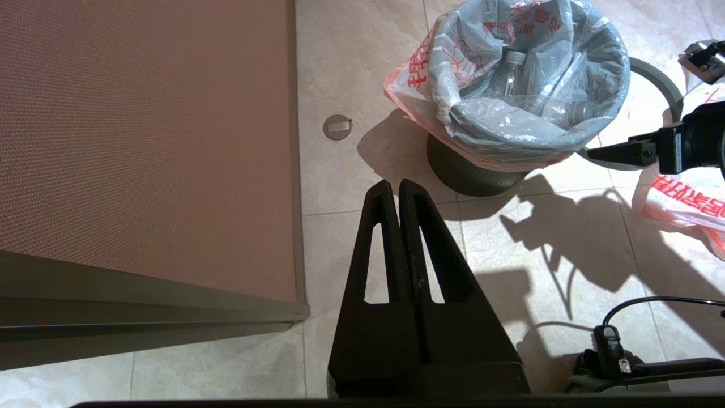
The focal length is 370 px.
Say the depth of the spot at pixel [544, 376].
That's 24.5 inches.
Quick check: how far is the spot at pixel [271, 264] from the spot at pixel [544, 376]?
Just about 19.6 inches.
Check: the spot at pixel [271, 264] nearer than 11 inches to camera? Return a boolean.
False
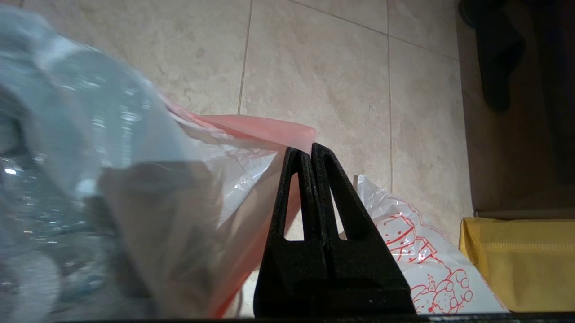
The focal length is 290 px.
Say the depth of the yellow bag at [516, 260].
That's 19.6 inches.
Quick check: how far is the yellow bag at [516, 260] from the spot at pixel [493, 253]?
Just about 1.7 inches.
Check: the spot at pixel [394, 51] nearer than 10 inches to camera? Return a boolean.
False
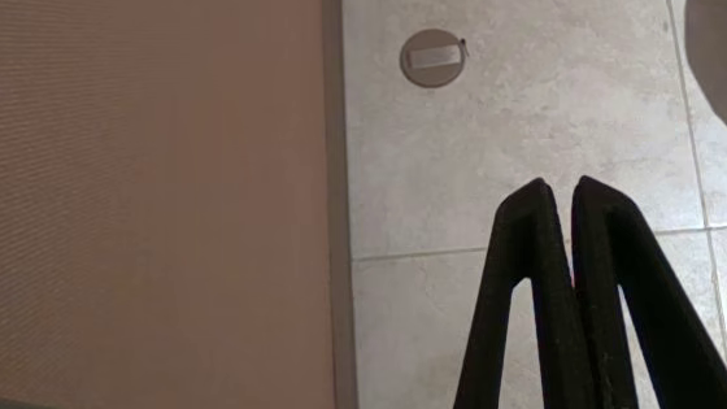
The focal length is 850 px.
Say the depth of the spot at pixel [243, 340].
That's 16.7 inches.
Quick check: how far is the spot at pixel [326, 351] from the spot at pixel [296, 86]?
Just about 7.3 inches.
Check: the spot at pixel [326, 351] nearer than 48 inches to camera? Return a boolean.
True
